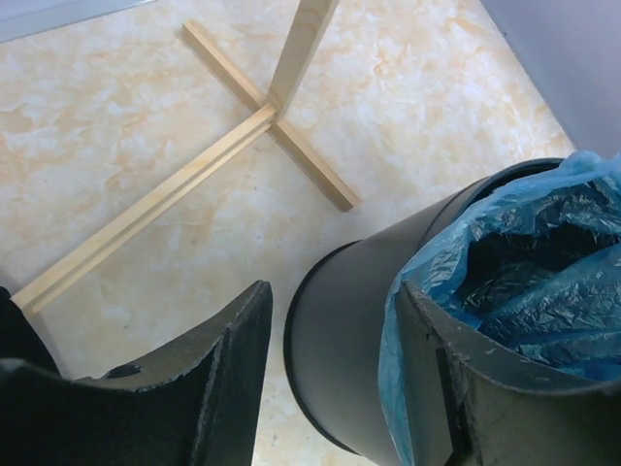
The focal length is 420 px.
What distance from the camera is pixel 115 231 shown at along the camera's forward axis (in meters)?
0.38

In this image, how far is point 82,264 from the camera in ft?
1.22

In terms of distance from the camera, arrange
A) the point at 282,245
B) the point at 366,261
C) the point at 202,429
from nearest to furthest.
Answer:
the point at 202,429, the point at 366,261, the point at 282,245

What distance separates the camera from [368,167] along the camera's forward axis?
509mm

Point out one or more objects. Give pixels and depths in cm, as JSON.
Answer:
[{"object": "bin wall", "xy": [343, 360], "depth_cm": 30.9}]

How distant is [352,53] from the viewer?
1.781 ft

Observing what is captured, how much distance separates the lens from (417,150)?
1.758 feet

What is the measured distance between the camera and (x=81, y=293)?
0.39m

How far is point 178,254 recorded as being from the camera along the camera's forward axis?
0.42m

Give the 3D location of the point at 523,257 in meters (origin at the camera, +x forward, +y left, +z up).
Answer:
(0.282, -0.148, -0.017)

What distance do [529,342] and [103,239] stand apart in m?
0.35

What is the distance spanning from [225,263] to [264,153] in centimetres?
13.2

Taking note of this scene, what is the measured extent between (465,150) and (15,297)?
52.0cm

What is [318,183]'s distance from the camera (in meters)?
0.48

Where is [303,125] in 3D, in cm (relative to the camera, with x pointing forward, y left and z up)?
(49.8, 0.8, 12.7)

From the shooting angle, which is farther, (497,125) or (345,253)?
(497,125)

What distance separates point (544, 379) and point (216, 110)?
45.6cm

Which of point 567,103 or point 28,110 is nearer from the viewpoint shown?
point 28,110
